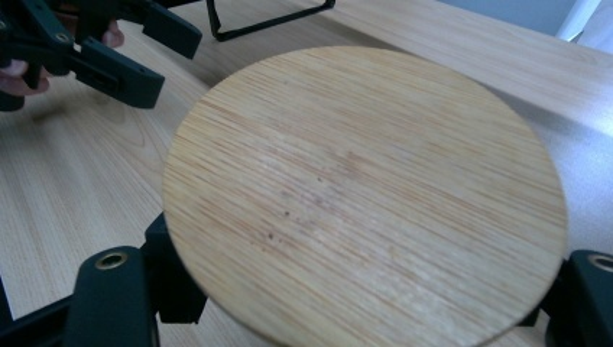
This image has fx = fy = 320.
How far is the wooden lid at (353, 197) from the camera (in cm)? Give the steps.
Real size ~ 8.2 cm
Endpoints: (164, 197), (561, 197)
Size in pixels = 561 - 164 = 397 px
Distance = focal length * real size / size in pixels = 320 * 8.2 / 397 = 6.6 cm
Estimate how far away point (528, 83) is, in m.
0.328
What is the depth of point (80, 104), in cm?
27.8
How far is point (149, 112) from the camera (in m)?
0.272
